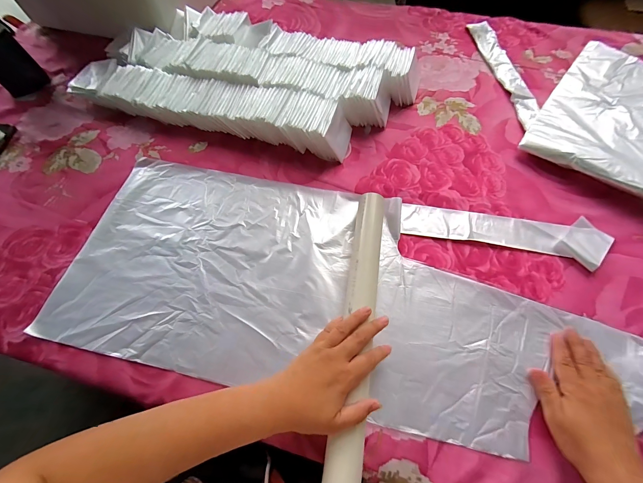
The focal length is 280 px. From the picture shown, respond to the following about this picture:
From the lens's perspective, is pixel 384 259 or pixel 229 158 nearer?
pixel 384 259

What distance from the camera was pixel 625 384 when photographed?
1.090 ft

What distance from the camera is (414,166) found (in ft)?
1.602

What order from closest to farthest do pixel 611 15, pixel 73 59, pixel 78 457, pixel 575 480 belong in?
1. pixel 78 457
2. pixel 575 480
3. pixel 73 59
4. pixel 611 15

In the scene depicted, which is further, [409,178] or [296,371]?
[409,178]

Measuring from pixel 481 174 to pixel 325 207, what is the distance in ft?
0.884

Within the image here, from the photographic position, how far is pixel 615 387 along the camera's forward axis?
1.035 ft

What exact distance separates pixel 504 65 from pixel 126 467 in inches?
33.08

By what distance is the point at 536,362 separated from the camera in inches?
13.74

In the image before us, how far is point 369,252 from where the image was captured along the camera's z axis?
1.283ft

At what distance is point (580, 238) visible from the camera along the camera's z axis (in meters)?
0.414

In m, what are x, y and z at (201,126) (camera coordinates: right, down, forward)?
(-0.218, -0.208, 0.517)

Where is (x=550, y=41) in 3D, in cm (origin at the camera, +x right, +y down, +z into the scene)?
(49.6, -43.1, 61.5)

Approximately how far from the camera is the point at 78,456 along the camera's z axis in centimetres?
22.7

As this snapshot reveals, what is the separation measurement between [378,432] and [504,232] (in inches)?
13.02

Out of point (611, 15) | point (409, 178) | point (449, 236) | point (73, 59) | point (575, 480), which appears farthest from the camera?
point (611, 15)

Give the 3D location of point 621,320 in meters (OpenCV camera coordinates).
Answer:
(0.390, 0.103, 0.370)

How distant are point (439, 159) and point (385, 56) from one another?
22.0 cm

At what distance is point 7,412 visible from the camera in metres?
0.766

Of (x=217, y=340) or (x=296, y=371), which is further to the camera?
(x=217, y=340)

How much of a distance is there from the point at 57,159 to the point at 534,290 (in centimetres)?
78.2

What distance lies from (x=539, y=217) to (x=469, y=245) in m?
0.126

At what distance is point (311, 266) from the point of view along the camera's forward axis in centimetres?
41.0
